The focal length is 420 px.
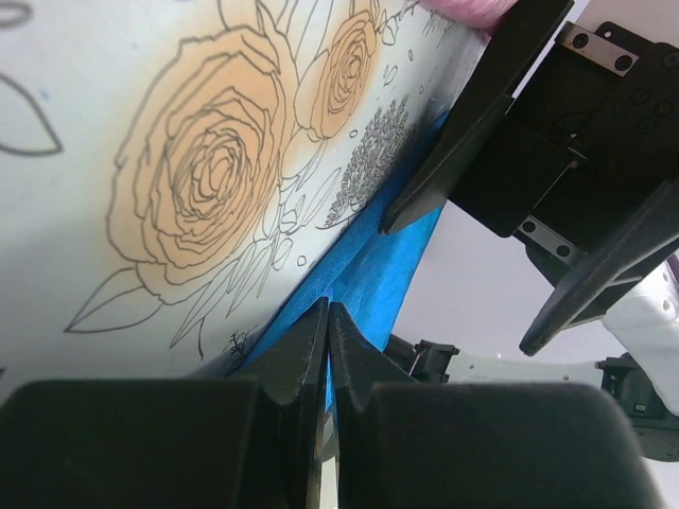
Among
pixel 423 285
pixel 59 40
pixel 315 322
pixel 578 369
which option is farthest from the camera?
pixel 423 285

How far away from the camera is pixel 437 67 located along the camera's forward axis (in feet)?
0.55

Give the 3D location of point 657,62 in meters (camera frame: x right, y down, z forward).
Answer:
(0.128, -0.077, 0.162)

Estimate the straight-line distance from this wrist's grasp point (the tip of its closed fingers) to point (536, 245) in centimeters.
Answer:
13.1

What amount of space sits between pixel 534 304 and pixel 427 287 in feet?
0.70

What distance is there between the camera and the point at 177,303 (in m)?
0.07

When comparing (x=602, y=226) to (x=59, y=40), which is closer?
(x=59, y=40)

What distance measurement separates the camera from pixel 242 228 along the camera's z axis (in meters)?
0.08

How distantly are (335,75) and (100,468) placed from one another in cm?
7.6

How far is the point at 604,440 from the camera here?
3.0 centimetres

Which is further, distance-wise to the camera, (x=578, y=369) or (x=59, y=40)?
(x=578, y=369)

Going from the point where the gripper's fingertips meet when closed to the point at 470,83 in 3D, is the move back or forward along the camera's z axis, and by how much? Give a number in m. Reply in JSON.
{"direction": "forward", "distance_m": 0.022}

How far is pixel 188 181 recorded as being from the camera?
5.6 centimetres

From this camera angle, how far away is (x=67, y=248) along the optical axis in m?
0.04

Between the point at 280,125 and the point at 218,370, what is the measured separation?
0.06 metres

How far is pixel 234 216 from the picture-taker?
0.07 metres

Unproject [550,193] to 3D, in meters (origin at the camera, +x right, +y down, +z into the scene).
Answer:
(0.106, -0.031, 0.200)

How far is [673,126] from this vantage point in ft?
0.54

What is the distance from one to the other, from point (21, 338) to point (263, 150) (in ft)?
0.14

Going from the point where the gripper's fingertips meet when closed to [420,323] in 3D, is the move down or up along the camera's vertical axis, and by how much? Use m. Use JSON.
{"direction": "down", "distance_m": 0.132}

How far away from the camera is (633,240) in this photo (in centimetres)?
14.5

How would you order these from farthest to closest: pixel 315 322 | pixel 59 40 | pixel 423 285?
pixel 423 285 → pixel 315 322 → pixel 59 40

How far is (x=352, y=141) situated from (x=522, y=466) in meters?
0.10

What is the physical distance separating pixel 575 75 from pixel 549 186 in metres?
0.05

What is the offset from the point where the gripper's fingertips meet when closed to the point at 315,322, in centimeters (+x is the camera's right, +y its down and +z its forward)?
(-0.3, 0.0, -3.5)

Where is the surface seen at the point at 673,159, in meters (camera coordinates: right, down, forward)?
(0.141, -0.041, 0.169)

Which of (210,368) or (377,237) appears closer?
(210,368)
